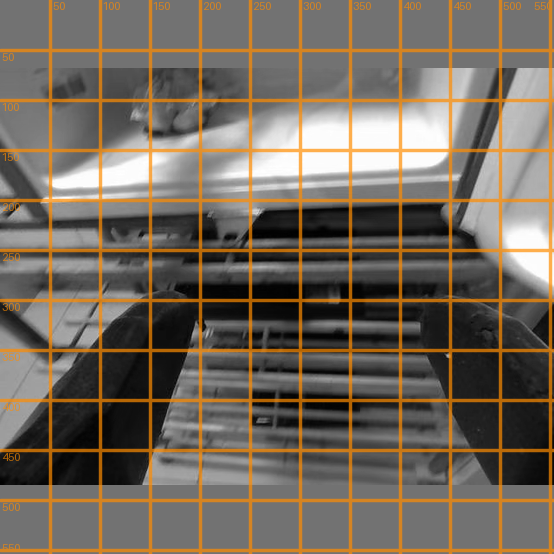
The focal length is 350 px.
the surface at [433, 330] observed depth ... 9.4 centimeters
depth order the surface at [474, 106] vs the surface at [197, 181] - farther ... the surface at [197, 181]
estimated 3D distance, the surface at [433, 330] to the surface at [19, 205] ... 42.5 centimeters
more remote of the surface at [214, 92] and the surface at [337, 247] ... the surface at [214, 92]
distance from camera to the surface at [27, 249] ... 32.6 centimeters
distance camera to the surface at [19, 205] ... 36.8 centimeters
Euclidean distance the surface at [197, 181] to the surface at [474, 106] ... 21.6 centimeters
